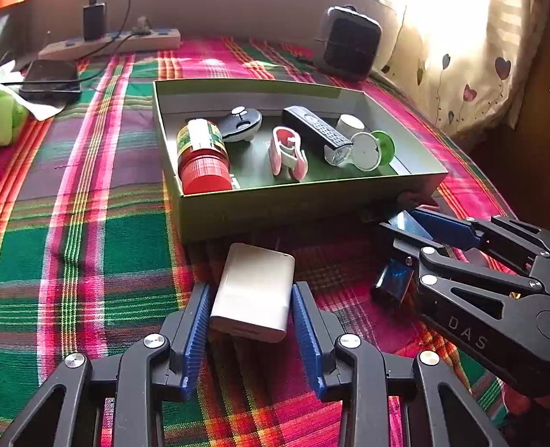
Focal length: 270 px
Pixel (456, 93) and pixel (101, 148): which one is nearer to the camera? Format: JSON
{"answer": "pixel (101, 148)"}
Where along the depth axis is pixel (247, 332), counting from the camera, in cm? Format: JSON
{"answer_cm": 10.5}
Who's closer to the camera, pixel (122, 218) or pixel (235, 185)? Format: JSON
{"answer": "pixel (122, 218)"}
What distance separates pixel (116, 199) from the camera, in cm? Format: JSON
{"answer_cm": 14.5}
